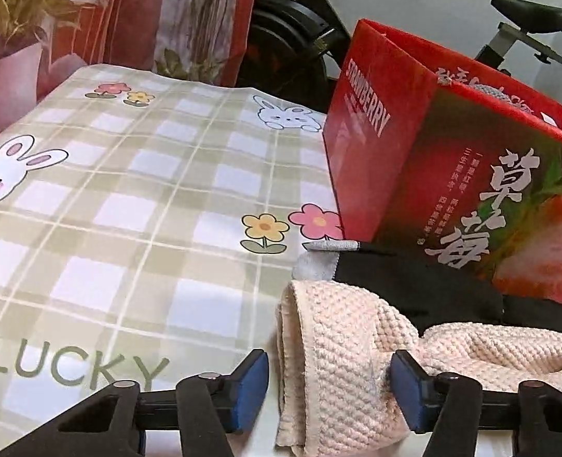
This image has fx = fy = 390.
<question>Which is closest to the camera between the spot at [235, 81] and the spot at [334, 132]?</question>
<answer>the spot at [334, 132]</answer>
<question>Work out how much farther the spot at [10, 197] lies from the camera than the spot at [291, 430] does.</question>
<answer>8.7 cm</answer>
<question>distance camera the spot at [43, 206]</question>
<answer>22.0 cm</answer>
<question>Say which is nearer to the lens: the spot at [73, 3] or the spot at [488, 198].</question>
<answer>the spot at [488, 198]</answer>
